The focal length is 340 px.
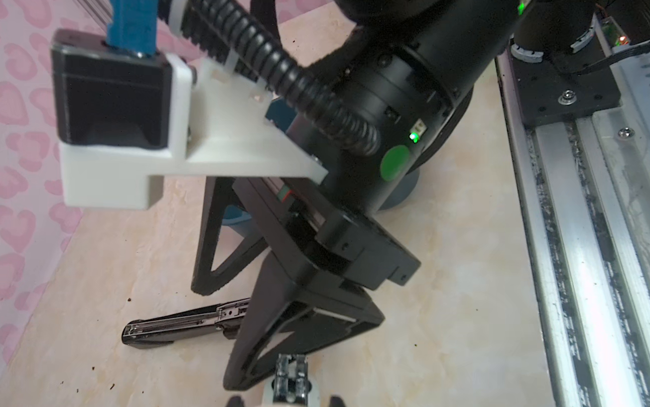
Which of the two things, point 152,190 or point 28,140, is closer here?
point 152,190

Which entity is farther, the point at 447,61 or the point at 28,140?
the point at 28,140

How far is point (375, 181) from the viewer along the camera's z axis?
14.4 centimetres

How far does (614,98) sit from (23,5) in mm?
901

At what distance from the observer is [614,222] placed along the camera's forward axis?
0.944ft

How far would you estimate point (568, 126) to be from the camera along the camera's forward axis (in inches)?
13.62

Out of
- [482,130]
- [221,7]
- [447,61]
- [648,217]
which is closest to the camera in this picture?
[221,7]

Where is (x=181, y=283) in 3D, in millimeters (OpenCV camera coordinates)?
(-190, 99, 418)

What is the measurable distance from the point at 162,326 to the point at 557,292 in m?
0.376

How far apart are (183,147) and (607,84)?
0.385 meters

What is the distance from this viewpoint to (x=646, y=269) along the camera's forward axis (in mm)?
264

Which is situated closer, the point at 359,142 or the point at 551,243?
the point at 359,142

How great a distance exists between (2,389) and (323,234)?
0.638 meters

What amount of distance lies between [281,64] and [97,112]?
5.4 centimetres

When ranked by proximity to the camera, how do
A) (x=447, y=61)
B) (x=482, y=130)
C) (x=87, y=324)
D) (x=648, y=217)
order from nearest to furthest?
(x=447, y=61) → (x=648, y=217) → (x=482, y=130) → (x=87, y=324)

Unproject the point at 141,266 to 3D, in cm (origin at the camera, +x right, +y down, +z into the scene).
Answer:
(-27.3, 8.7, 46.4)

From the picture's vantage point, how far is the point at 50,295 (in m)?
0.516

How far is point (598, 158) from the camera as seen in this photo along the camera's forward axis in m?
0.318

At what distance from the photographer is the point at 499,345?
10.56 inches

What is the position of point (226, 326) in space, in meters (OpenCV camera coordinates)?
(-0.105, 0.121, 0.337)

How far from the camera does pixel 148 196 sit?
0.352 ft

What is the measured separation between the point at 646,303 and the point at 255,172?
0.934 feet

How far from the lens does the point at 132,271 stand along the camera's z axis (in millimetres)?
466
